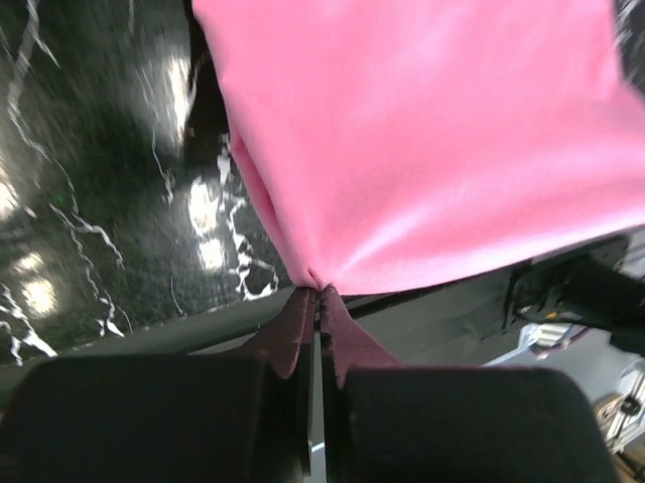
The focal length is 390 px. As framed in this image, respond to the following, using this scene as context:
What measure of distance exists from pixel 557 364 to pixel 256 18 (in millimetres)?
545

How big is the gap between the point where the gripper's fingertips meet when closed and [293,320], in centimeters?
4.6

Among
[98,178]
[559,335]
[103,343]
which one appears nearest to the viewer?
[98,178]

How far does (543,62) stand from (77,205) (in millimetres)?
283

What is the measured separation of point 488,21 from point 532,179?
102mm

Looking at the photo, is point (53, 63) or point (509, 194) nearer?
point (53, 63)

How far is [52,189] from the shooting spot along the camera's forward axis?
0.183 meters

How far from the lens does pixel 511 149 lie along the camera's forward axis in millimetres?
221

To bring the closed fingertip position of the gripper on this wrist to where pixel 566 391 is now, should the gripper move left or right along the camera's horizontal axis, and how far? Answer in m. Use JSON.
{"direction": "right", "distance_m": 0.022}

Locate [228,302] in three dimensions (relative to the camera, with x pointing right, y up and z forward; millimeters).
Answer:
(-61, -36, 250)

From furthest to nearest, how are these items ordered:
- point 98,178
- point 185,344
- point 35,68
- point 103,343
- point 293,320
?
point 185,344 > point 103,343 > point 98,178 > point 35,68 > point 293,320

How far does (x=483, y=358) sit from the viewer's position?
1.361 feet

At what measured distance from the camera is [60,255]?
0.195 m

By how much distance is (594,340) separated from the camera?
53.9 cm

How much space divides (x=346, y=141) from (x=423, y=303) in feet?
0.605

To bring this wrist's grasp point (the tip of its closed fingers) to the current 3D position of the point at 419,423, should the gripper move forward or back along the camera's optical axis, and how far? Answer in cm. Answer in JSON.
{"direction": "back", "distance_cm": 11.0}

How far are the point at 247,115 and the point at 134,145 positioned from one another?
64mm

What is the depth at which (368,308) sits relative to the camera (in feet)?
1.014

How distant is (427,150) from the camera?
0.711 feet

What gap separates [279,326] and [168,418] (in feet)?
0.218

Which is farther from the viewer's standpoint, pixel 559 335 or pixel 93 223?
pixel 559 335

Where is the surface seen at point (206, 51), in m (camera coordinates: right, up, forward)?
(-0.058, 0.095, 0.191)

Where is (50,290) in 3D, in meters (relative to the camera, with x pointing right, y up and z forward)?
(-0.140, -0.023, 0.199)

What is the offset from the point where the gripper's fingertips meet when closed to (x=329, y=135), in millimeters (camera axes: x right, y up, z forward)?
(4, 76, 52)

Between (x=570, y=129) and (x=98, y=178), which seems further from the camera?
(x=570, y=129)

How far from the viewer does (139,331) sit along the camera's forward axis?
0.230 meters

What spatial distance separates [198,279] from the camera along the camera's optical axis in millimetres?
235
